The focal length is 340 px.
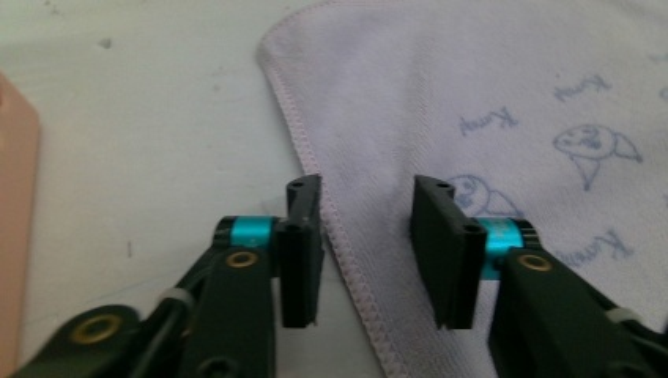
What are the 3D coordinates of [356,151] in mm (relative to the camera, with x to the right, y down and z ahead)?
(8, -14, 127)

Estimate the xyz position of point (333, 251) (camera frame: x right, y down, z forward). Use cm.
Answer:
(0.0, 2.0, 10.8)

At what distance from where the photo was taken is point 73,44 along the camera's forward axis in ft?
0.490

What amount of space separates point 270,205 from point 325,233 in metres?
0.021

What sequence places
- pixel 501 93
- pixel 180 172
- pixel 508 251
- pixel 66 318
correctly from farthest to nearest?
1. pixel 501 93
2. pixel 180 172
3. pixel 66 318
4. pixel 508 251

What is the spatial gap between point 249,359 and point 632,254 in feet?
0.421

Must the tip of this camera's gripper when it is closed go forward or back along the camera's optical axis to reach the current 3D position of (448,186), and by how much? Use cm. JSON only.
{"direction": "back", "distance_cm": 2.3}

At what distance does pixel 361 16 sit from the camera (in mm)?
163

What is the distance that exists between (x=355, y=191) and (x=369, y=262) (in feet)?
0.077

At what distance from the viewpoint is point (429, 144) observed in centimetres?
13.0

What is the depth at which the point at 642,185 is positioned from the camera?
0.127m

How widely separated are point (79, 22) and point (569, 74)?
22.7 cm

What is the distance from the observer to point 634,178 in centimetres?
12.8

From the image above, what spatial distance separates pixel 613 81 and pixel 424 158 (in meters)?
0.112

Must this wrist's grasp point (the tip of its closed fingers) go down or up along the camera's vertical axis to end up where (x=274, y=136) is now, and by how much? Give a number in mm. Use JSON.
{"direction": "up", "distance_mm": 27}

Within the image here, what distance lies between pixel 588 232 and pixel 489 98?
6.5 cm

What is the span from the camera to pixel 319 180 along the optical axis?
96 millimetres

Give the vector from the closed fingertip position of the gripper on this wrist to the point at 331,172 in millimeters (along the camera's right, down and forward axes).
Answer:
(-11, -13, 9)

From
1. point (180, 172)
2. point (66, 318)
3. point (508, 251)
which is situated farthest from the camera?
point (180, 172)

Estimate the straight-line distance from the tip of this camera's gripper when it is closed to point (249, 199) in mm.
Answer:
38

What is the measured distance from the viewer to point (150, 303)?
0.097m

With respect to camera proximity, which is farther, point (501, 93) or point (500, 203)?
point (501, 93)

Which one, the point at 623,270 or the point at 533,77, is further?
the point at 533,77

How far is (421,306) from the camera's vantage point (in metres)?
0.088

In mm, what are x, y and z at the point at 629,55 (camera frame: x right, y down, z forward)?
(144, -65, 165)

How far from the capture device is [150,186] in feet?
0.380
